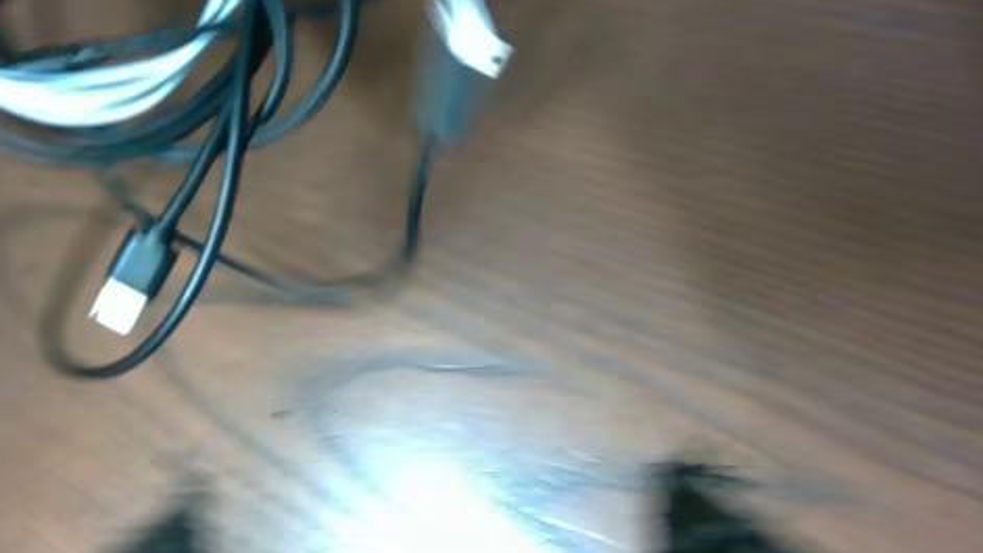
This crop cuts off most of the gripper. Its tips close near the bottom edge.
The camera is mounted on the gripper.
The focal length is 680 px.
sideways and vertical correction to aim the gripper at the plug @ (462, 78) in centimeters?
1.9 centimeters right, 4.0 centimeters up
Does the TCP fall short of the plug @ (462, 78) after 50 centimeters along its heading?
No
